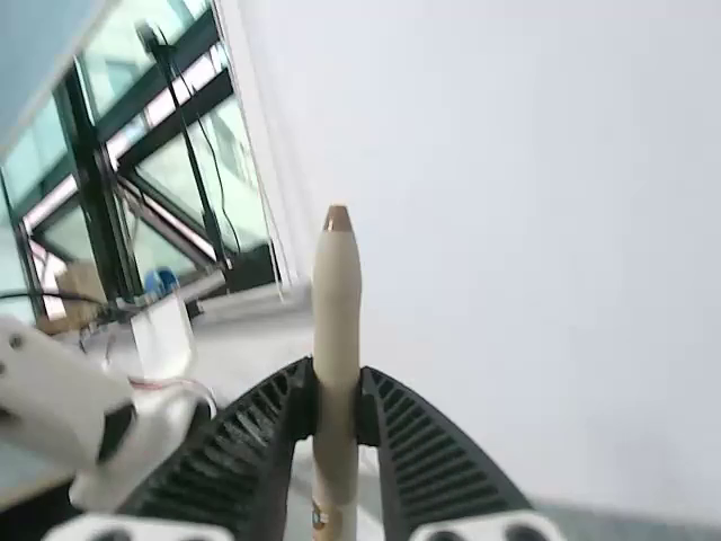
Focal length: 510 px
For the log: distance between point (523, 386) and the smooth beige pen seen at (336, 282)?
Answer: 45.2 cm
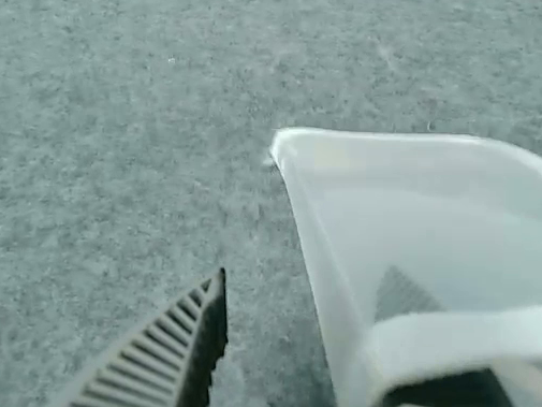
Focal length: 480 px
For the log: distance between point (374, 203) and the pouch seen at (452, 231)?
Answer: 4.1 cm
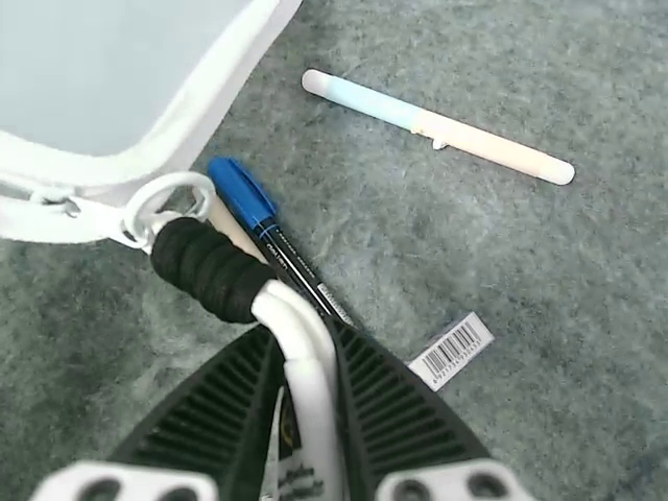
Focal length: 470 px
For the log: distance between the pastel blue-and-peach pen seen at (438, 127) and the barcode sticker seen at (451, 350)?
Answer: 11.0 cm
